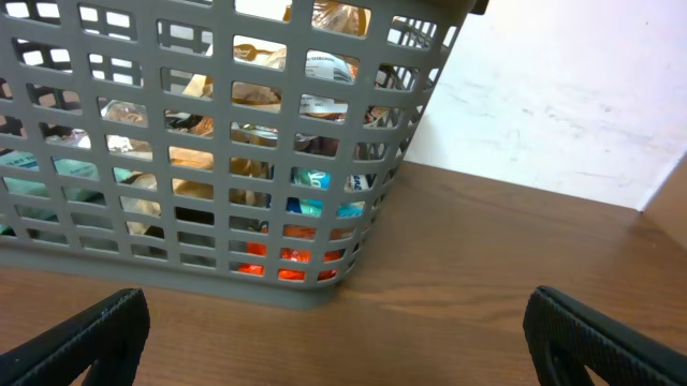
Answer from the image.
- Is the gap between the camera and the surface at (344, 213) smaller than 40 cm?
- yes
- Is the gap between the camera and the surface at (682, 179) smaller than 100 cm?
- yes
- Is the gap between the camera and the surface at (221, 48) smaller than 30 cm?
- yes
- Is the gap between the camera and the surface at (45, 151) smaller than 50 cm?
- yes
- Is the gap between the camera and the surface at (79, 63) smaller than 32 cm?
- yes
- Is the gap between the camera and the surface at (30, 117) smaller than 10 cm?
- no
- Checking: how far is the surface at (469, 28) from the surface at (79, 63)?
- approx 50.3 cm
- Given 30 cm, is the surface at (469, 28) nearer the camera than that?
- no
